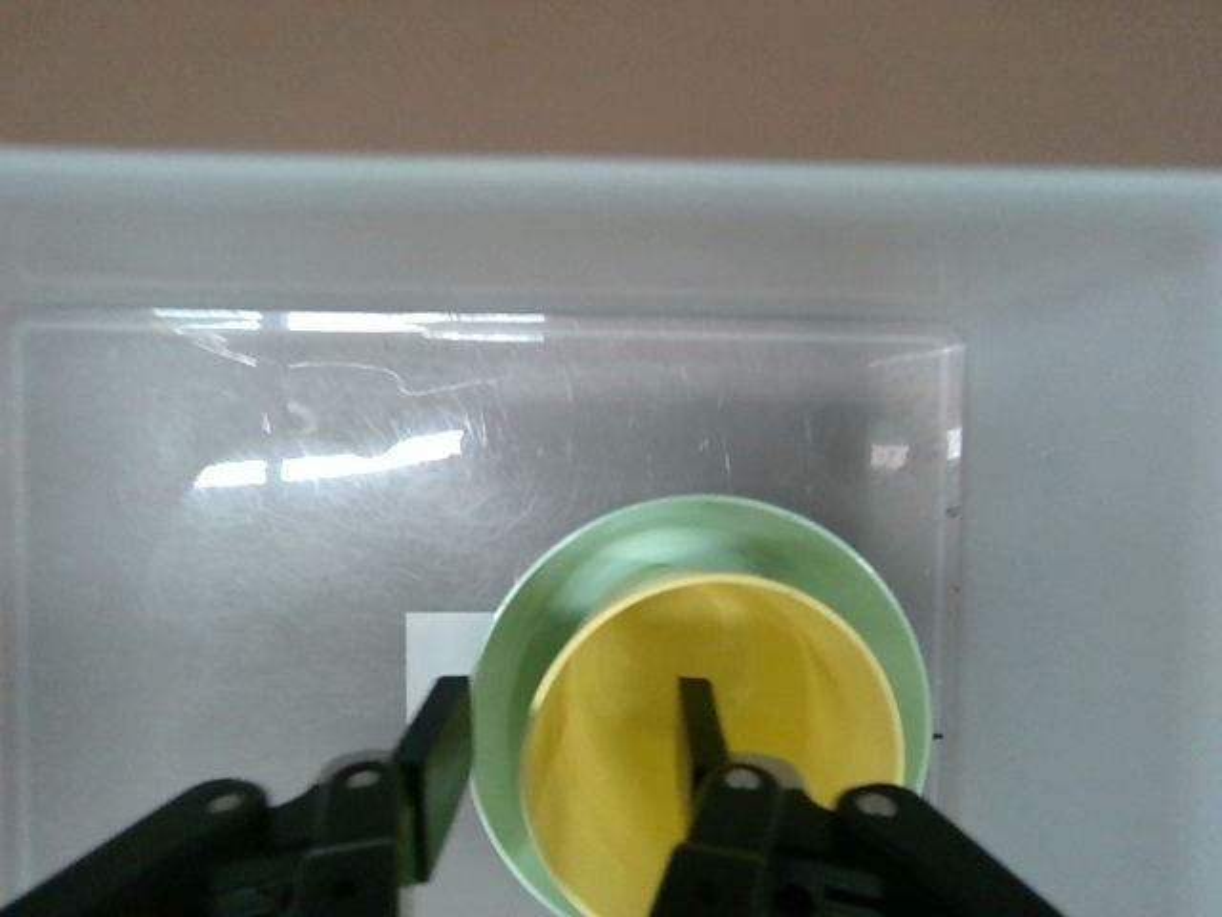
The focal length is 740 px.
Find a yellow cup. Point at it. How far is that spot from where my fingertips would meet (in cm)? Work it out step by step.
Where the fingertips would meet: at (570, 746), depth ≈ 16.4 cm
Yellow cup: at (799, 686), depth ≈ 18.8 cm
Ahead = object depth - fingertip depth = 18.8 - 16.4 = 2.4 cm
Right of the fingertips ≈ 5.7 cm
Down from the fingertips ≈ -0.6 cm
Distance = sqrt(ahead^2 + right^2 + down^2) = sqrt(2.4^2 + 5.7^2 + (-0.6)^2) = 6.2 cm
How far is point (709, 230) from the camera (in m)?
0.155
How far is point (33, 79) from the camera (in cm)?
21.6
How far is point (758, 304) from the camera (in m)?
0.221
